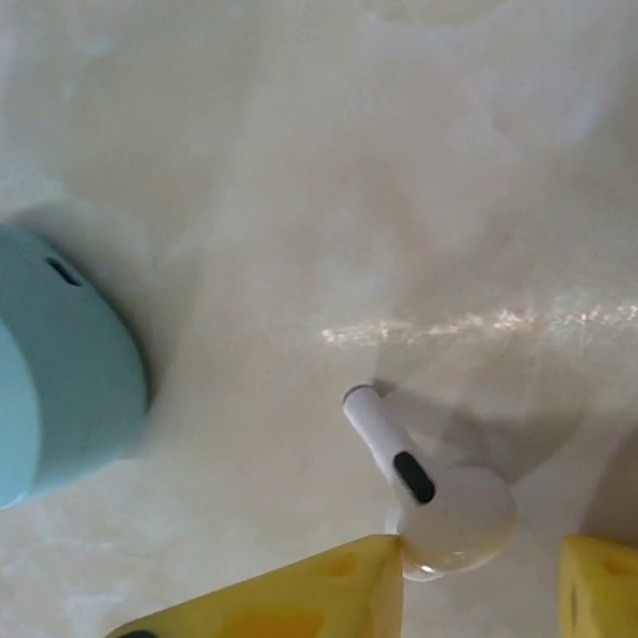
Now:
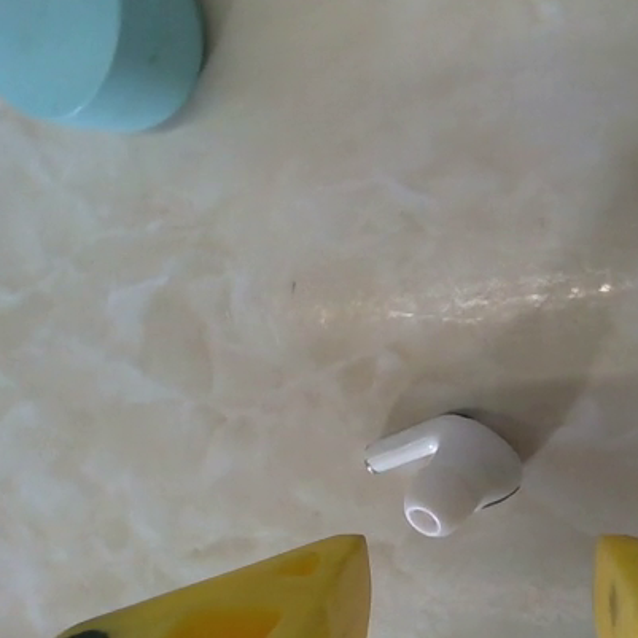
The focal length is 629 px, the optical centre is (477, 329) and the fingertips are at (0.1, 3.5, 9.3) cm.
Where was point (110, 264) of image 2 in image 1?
[67, 569]
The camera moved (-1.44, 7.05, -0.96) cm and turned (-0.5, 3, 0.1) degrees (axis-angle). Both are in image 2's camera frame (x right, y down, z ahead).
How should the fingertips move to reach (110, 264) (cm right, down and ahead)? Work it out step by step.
In image 1: (67, 569)
Lens distortion: small
With the camera's turn undone = (67, 569) rotated by (0.5, -3, -0.1) degrees = (20, 572)
Disparity in y = 572 - 264 = 308 px
Pixels from centre = 572 - 329 = 243 px
Depth = (focal length * move down - pixels from centre * move ahead) / disparity = (629 * 7.05 - 243 * (-0.96)) / 308 = (4434.45 - (-233.28)) / 308 = 4667.73 / 308 = 15.2 cm
Right of the camera = (x - centre x) * depth / focal length = (110 - 477) * 15.2 / 629 = -8.9 cm
Down from the camera = (y - centre y) * depth / focal length = (264 - 329) * 15.2 / 629 = -1.6 cm
From the fingertips = (right, down, depth) - fingertips = (-8.9, -1.6, 15.2) - (0.1, 3.5, 9.3) = (-9.0, -5.1, 5.9) cm
Between the fingers? no
